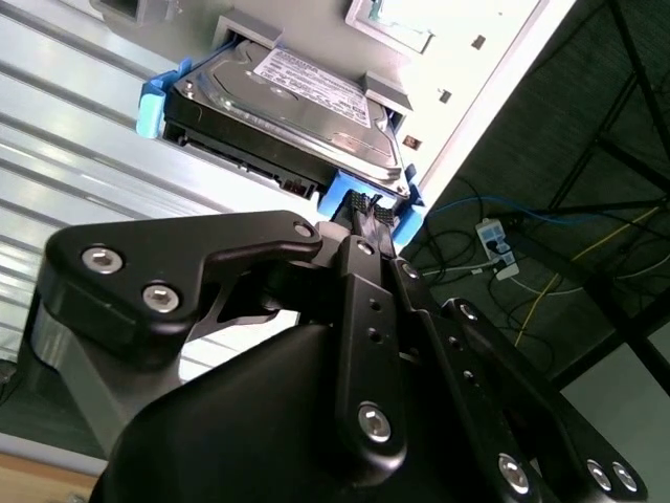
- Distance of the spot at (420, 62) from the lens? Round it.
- 27 cm
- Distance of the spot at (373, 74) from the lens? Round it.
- 28 cm
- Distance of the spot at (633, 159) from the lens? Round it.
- 97 cm
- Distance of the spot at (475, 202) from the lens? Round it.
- 122 cm
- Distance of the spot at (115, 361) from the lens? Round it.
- 7 cm
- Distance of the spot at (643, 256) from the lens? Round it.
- 131 cm
